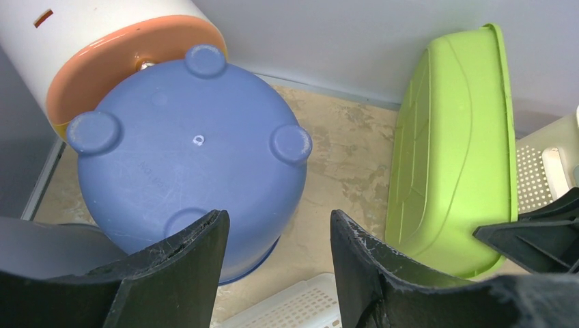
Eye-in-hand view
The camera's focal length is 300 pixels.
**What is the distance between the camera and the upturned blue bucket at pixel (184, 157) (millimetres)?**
I'd estimate 237 mm.

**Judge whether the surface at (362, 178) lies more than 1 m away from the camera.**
No

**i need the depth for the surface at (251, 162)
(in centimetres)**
24.9 cm or so.

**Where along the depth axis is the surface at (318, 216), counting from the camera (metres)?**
Around 0.526 m.

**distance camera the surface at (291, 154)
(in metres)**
0.251 m or so.

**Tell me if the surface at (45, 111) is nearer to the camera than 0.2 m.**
No

